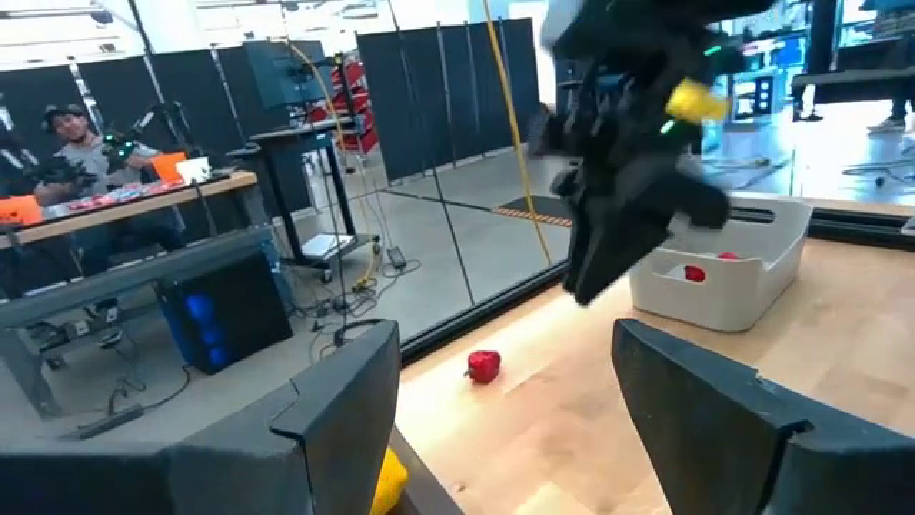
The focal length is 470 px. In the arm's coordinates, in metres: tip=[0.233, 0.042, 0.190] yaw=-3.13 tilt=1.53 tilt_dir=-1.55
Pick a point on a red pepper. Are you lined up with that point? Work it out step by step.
Red pepper: pixel (483, 359)
Where the gripper would land if lowered vertically: below the picture
Error right in the picture ≈ -0.017 m
Error up in the picture ≈ 0.286 m
Picture right, in the arm's axes = (cos(yaw), sin(yaw)) = (cos(-3.13), sin(-3.13)) = (-1.000, -0.012)
Picture up, in the arm's axes = (-sin(yaw), cos(yaw)) = (0.012, -1.000)
Move = error right × picture right + error up × picture up = -0.017 × (-1.000, -0.012) + 0.286 × (0.012, -1.000) = (0.020, -0.286) m
Target = tip + move = (0.233, 0.042) + (0.020, -0.286) = (0.253, -0.244) m
Distance to move = √(0.020² + (-0.286)²) = 0.287 m
Lined up (within 0.02 m)? 0.287 ≥ 0.02, so no
